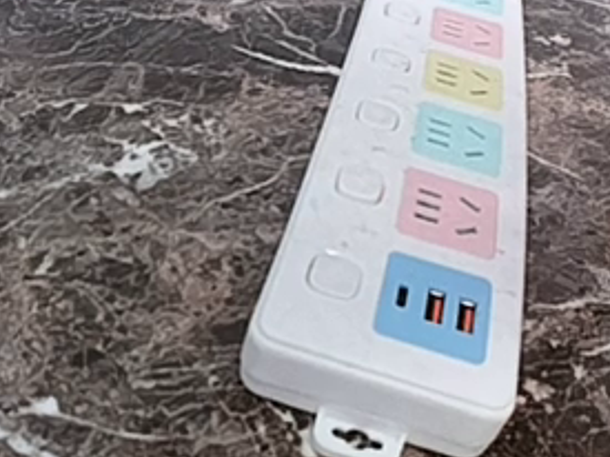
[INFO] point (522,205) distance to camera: 26.2 centimetres
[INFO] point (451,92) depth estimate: 30.3 centimetres
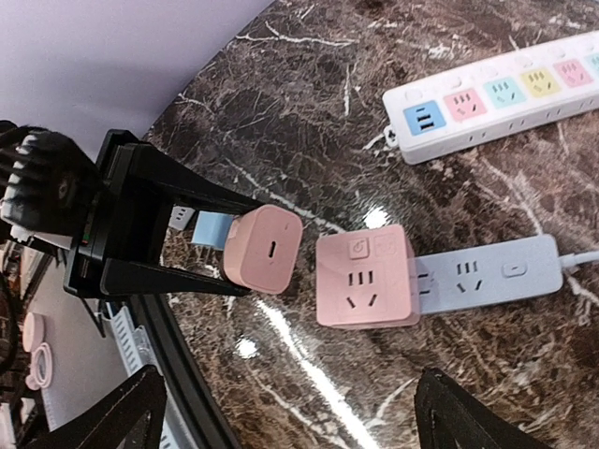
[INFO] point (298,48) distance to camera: 44.1 centimetres
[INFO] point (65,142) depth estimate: 9.3 centimetres
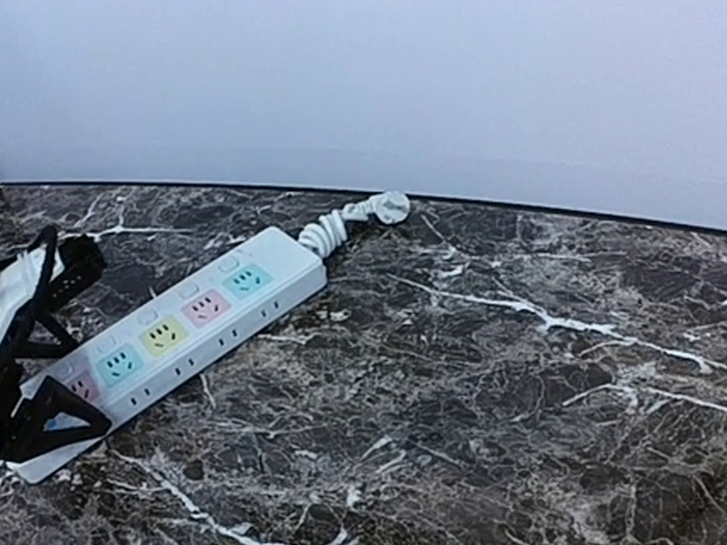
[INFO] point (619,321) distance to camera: 43.7 centimetres
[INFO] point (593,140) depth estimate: 52.1 centimetres
